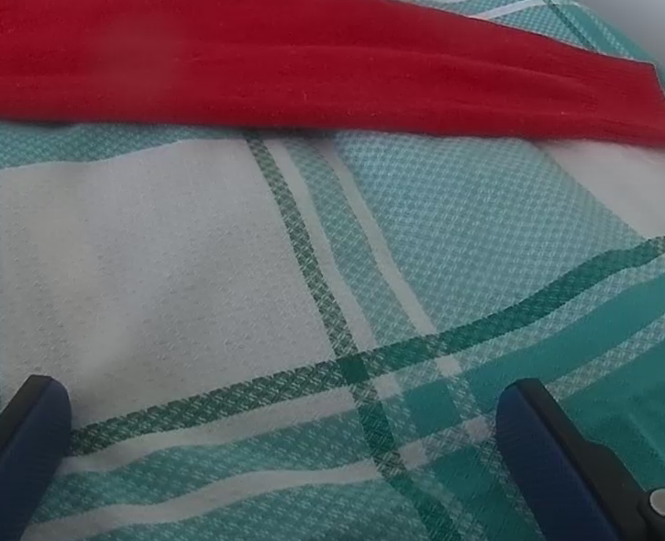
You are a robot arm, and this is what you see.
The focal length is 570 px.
Depth estimate for the cuff located at (654, 110), please. Round it.
Answer:
approximately 20 centimeters
Which is closer to where the photo was taken from, the spot at pixel (555, 394) or the spot at pixel (216, 509)?
Answer:
the spot at pixel (216, 509)
Compute the depth of the spot at pixel (57, 154) in camera coordinates. Round it.
Answer:
approximately 14 centimeters
